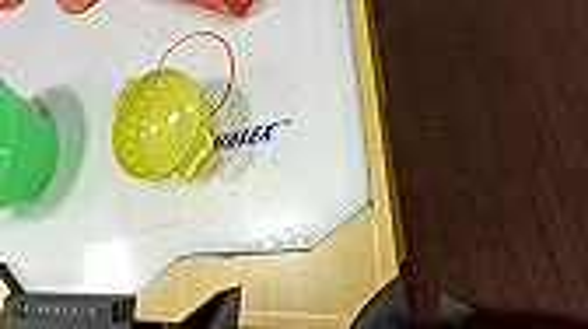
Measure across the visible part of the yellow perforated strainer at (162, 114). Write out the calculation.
Physical span ≈ 11.7 cm
Opposite edges: (162, 68), (162, 176)
Apparent span = 176 − 68 = 108 px
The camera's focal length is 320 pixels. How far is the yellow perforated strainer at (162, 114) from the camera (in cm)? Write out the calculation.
Depth = focal length × physical span ÷ apparent span = 320 × 11.7 ÷ 108 = 34.7 cm
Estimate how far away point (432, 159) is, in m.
0.947
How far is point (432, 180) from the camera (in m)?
0.938
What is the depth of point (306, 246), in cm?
28.2
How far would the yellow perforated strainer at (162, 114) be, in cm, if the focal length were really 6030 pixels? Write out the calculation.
Depth = focal length × physical span ÷ apparent span = 6030 × 11.7 ÷ 108 = 653.2 cm
